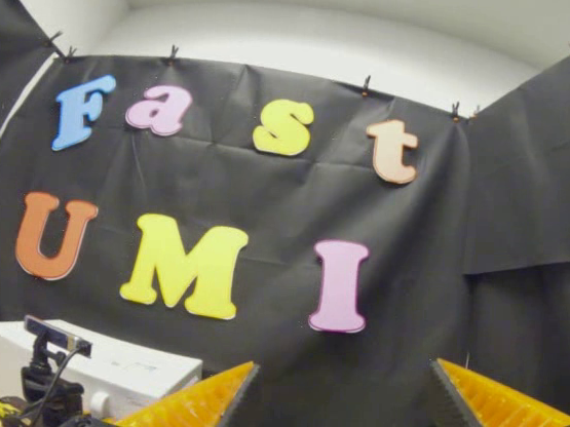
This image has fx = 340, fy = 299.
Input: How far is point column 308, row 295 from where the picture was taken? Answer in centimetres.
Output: approximately 92.9 centimetres
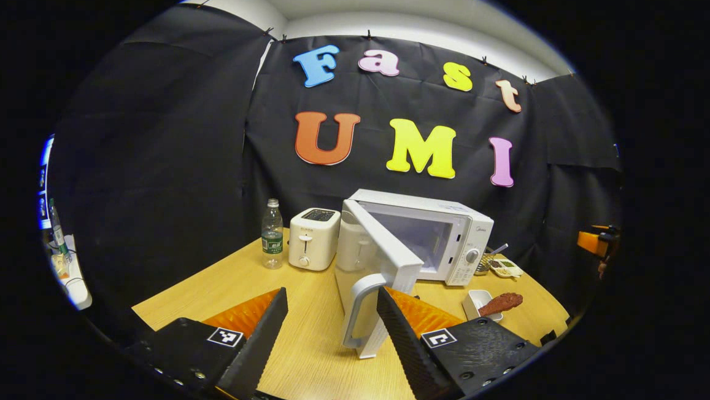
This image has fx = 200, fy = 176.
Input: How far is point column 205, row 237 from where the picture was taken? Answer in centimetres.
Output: approximately 67.0 centimetres
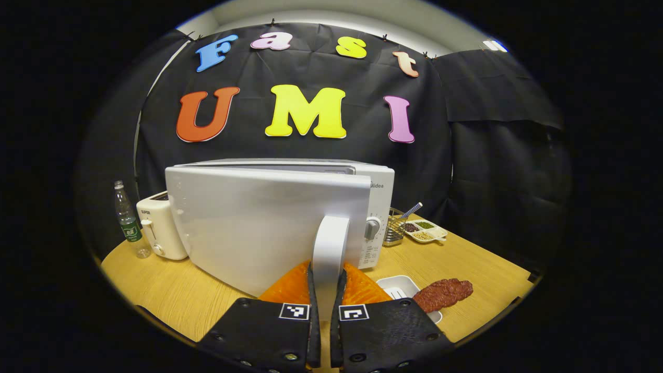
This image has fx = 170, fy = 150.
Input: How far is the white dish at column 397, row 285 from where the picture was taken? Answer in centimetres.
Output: approximately 23.4 centimetres
